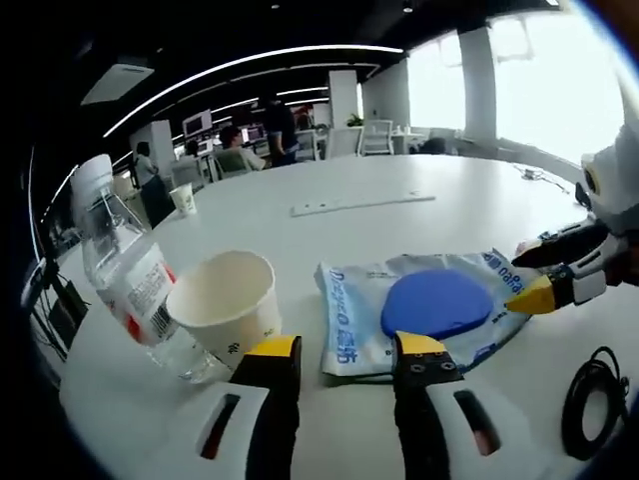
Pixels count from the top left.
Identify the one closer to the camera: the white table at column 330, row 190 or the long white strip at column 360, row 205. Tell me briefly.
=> The long white strip is nearer the lens.
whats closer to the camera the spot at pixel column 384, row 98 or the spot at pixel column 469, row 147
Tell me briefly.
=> The spot at pixel column 469, row 147 is closer.
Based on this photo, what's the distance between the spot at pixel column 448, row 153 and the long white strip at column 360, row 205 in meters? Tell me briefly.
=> About 2.58 m, straight-line.
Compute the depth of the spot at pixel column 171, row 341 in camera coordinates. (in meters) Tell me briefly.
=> Maybe 0.15 m.
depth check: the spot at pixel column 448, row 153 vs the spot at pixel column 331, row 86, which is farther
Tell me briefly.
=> Farther: the spot at pixel column 331, row 86
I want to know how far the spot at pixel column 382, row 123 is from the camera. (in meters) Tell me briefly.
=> 2.71 m from the camera.
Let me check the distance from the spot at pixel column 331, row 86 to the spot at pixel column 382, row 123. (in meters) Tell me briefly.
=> My estimate is 2.88 m.
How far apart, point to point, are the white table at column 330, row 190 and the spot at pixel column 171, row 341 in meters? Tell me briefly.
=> roughly 0.44 m
